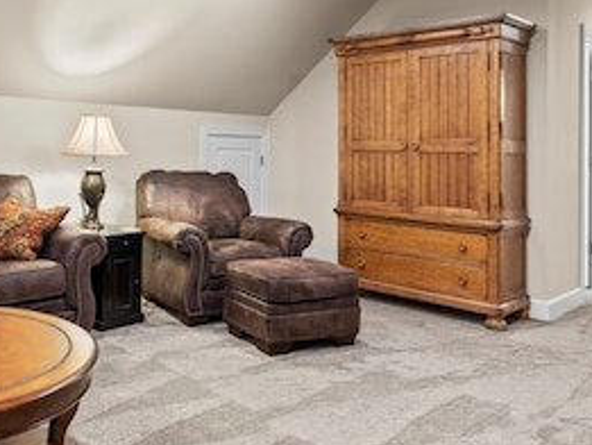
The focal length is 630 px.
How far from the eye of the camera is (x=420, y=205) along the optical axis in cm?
470

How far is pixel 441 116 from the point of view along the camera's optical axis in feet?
15.0

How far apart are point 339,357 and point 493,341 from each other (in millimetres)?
1058

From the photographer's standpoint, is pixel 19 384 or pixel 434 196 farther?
pixel 434 196

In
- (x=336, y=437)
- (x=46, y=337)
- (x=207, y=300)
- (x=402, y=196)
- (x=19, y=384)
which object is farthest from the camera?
(x=402, y=196)

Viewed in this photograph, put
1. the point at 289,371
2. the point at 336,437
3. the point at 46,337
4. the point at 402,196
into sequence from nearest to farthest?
the point at 46,337 < the point at 336,437 < the point at 289,371 < the point at 402,196

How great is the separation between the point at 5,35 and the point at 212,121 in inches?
87.9

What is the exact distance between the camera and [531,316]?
192 inches

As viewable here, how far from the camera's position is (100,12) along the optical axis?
12.3ft

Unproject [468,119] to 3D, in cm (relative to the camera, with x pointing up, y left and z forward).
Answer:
(70, -106, 446)

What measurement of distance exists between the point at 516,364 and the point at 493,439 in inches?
42.3

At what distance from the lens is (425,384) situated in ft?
11.0

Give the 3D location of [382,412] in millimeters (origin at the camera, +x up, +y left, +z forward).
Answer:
(-775, -314, 2968)

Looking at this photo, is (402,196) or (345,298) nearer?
(345,298)

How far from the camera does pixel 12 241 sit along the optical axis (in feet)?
10.6

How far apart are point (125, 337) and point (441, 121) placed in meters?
2.52

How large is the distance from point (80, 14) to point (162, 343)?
6.77 ft

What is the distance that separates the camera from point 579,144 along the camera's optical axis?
526 cm

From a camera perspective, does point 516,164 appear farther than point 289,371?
Yes

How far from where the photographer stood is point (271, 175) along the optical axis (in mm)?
6027

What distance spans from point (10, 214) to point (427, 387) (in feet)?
7.48

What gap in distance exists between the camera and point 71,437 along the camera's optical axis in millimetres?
2362

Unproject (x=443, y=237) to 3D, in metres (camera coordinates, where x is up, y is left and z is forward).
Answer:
(-0.06, -0.90, 4.61)
